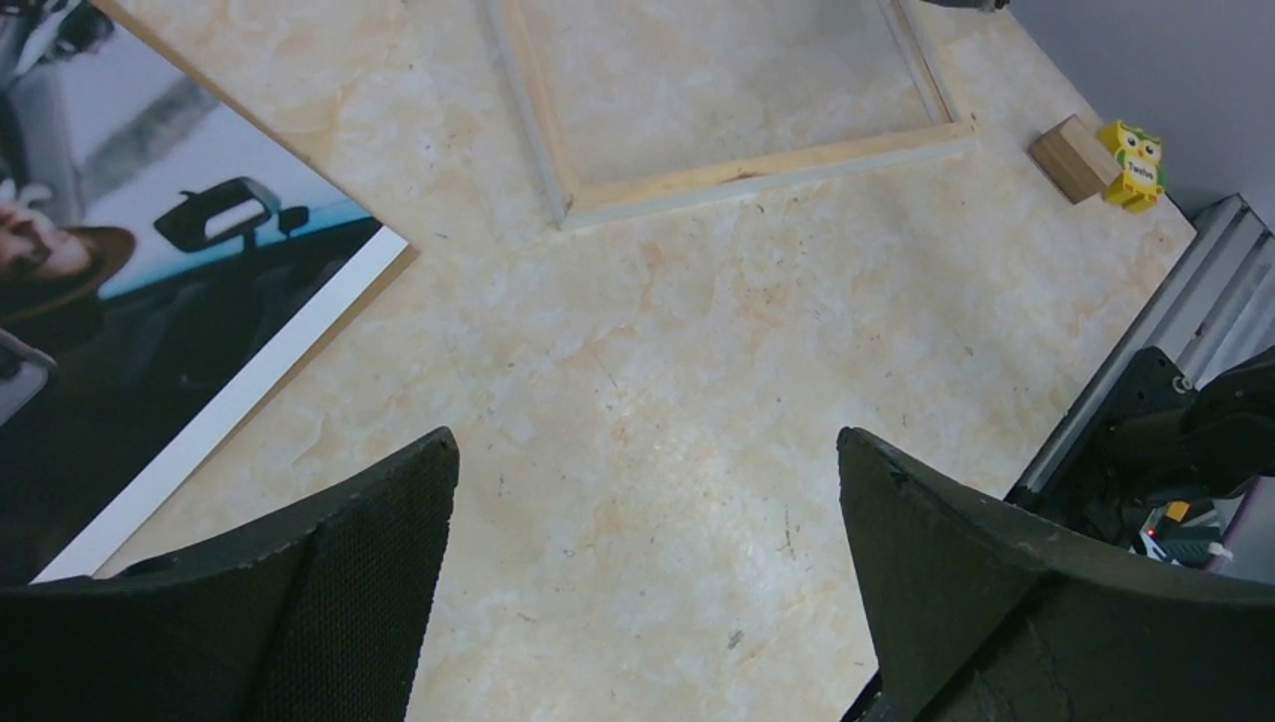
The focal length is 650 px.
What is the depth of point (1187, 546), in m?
0.470
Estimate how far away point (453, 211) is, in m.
0.377
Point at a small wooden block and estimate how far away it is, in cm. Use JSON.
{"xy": [1077, 164], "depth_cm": 50.9}
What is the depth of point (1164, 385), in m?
0.493
